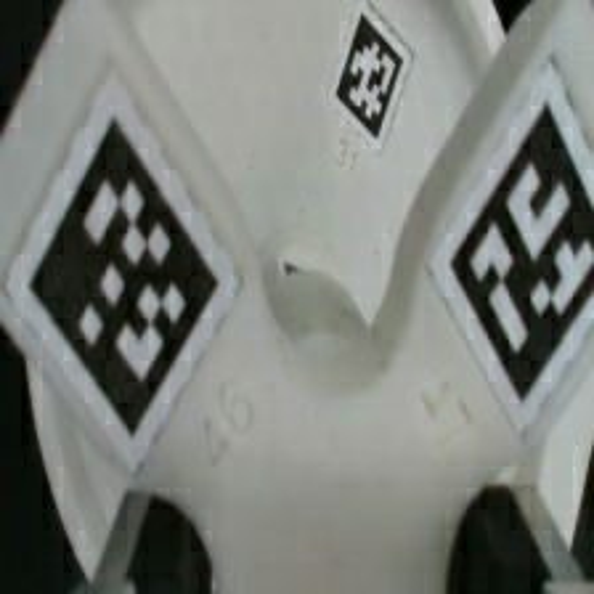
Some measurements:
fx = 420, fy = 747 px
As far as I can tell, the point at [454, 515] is 6.4 centimeters from the camera.
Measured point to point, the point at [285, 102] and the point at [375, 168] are 4.1 centimeters apart.
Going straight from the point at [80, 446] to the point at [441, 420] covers 16.1 centimeters.
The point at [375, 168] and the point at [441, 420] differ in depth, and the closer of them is the point at [441, 420].
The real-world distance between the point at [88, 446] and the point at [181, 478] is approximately 13.3 centimeters.
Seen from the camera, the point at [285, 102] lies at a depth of 16.9 centimeters.
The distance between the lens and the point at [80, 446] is 17.4 centimeters.
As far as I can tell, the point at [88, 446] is 17.4 centimeters from the camera.
